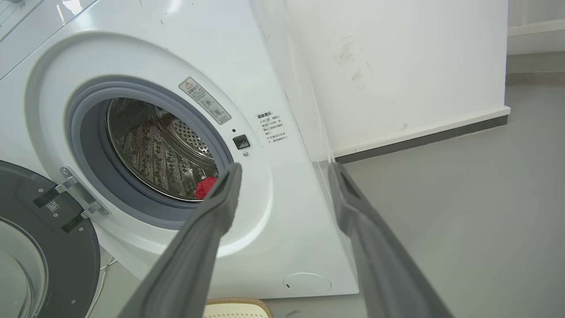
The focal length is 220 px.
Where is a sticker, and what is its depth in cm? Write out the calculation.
Pixel: (191, 87)
Edges: (183, 81), (227, 120)
Span in pixels = √((227 - 183)² + (120 - 81)²) = 59 px
Actual span ≈ 8.3 cm
Depth = focal length · actual span / span in pixels = 220 · 8.3 / 59 = 30.9 cm
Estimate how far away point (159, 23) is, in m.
0.263
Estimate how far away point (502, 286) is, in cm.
43.5
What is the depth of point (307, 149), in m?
0.334
